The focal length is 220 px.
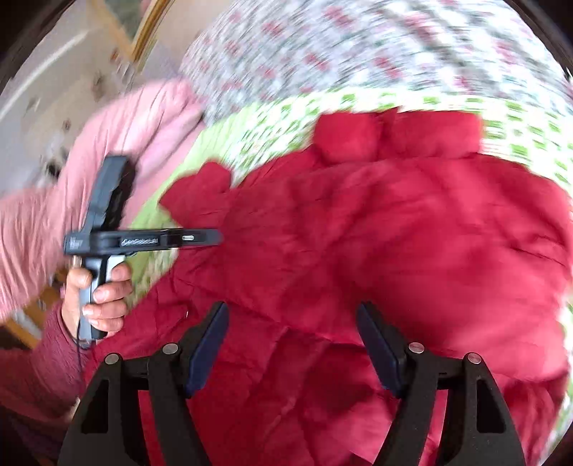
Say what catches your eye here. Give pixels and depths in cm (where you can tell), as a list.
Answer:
- dark red sleeve (47, 358)
- pink quilt (118, 136): 48.2 cm
- flowery sheet (358, 47)

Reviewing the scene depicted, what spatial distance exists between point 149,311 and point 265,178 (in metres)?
0.260

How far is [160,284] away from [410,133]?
395 mm

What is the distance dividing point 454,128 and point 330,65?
0.285 meters

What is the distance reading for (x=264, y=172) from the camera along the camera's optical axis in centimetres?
34.0

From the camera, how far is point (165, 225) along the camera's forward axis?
473mm

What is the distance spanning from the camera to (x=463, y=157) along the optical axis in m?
0.176

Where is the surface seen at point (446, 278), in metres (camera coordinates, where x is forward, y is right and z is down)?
(0.124, 0.108, 0.023)

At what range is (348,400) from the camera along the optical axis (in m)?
0.114

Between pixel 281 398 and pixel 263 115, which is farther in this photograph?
pixel 263 115

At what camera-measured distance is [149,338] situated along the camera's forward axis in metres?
0.230

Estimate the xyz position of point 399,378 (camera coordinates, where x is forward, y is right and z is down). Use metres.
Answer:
(0.060, 0.038, 0.047)

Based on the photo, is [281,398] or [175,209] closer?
[281,398]

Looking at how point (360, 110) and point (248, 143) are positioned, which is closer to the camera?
point (360, 110)

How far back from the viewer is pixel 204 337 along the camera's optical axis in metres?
0.081

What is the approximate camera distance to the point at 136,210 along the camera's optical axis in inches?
24.89

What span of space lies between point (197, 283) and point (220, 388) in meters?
0.136

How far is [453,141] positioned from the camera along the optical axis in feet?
0.593
